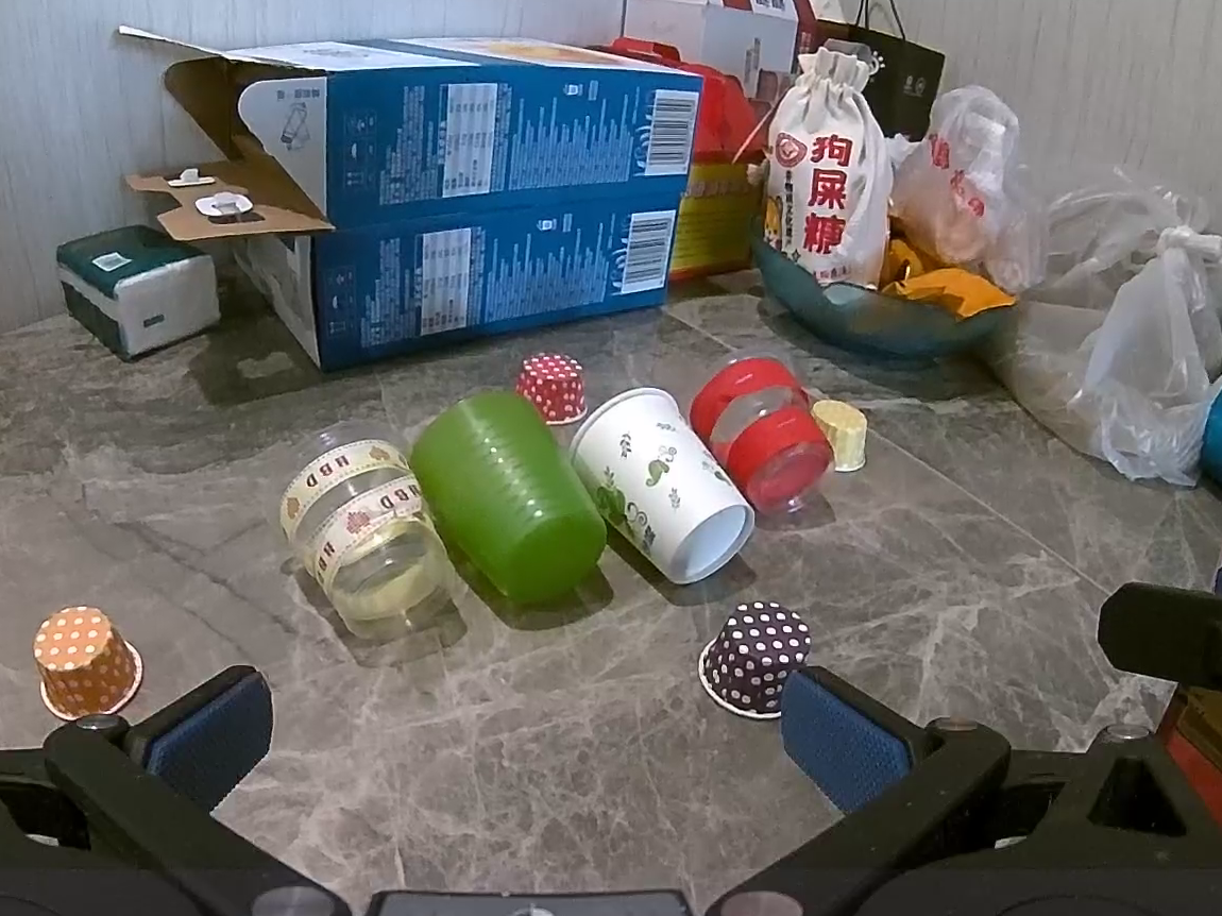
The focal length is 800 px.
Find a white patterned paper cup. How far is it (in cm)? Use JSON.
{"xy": [658, 484], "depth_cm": 36.3}
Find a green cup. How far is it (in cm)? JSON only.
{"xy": [510, 503], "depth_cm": 34.1}
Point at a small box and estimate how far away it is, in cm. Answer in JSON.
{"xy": [138, 287], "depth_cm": 50.8}
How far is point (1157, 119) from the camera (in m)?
0.615
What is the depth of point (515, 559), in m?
0.337
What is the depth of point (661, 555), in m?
0.363
